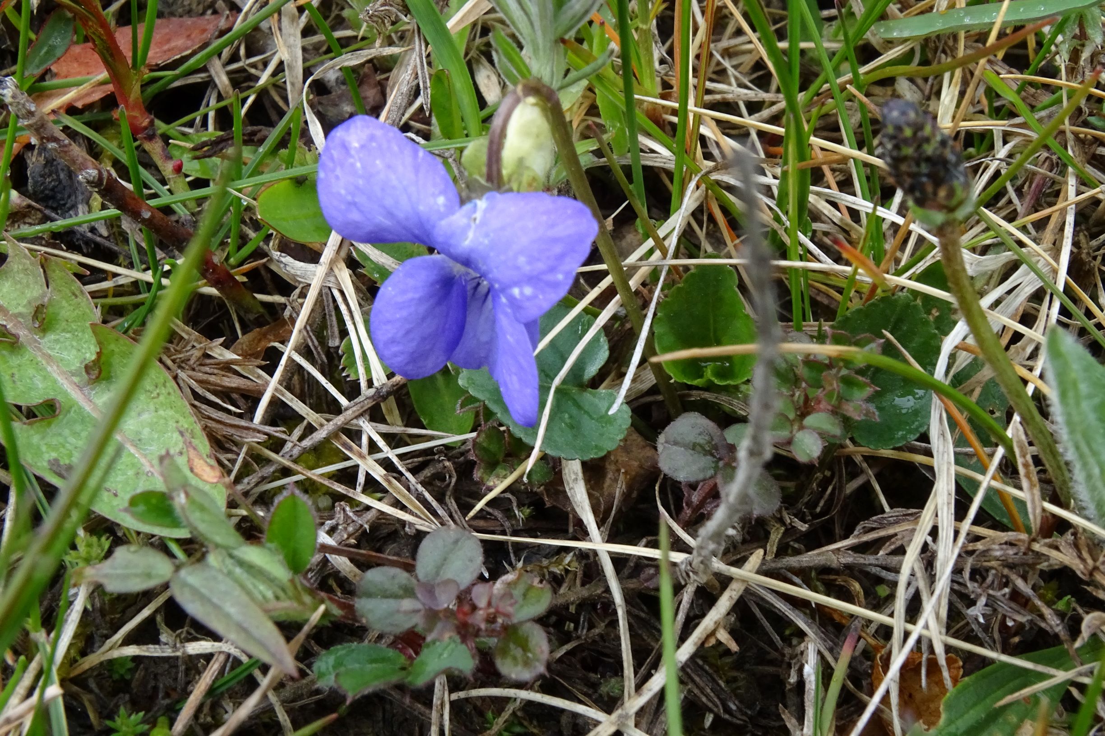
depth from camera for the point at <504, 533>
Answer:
0.10 m
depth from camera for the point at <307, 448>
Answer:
0.10 m
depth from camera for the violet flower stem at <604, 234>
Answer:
0.08 m
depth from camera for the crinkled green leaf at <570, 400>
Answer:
0.10 m
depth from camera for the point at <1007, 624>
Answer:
0.09 m
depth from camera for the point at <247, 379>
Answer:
0.10 m
